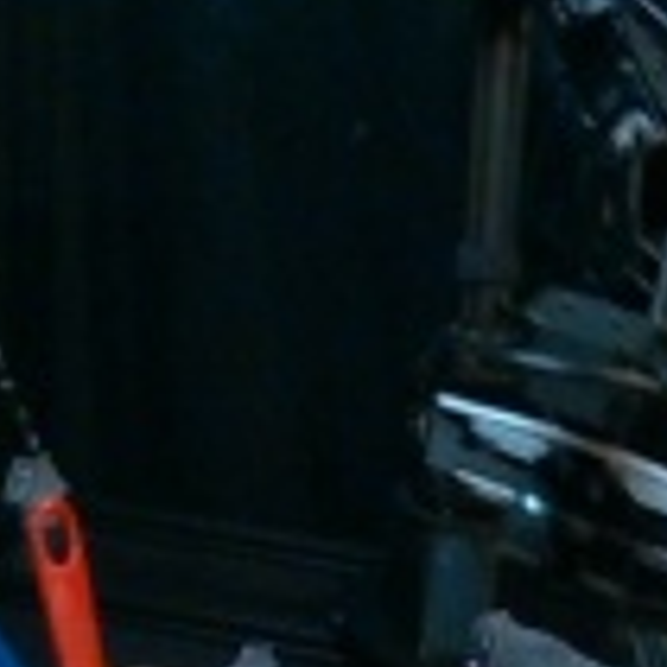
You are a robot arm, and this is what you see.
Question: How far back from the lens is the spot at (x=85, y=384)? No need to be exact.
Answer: 39 inches from the camera.

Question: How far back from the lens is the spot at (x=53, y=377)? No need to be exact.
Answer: 40 inches from the camera.

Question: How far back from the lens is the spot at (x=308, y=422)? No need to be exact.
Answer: 38 inches from the camera.

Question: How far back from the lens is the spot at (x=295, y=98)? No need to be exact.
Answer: 37 inches from the camera.

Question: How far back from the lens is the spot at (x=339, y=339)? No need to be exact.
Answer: 38 inches from the camera.

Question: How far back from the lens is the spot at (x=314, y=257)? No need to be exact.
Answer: 38 inches from the camera.

